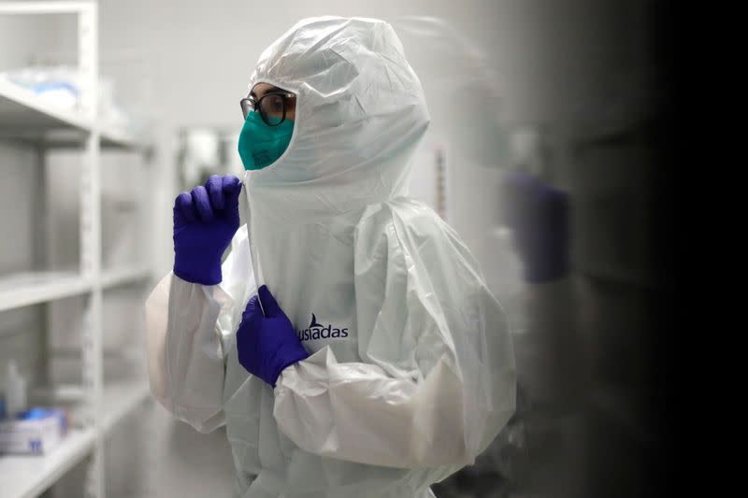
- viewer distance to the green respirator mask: 0.97 m.
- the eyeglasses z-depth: 0.98 m.
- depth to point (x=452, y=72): 1.11 m.
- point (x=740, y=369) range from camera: 0.51 m.
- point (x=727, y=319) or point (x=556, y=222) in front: Point (x=727, y=319).
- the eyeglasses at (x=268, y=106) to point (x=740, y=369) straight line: 0.76 m.
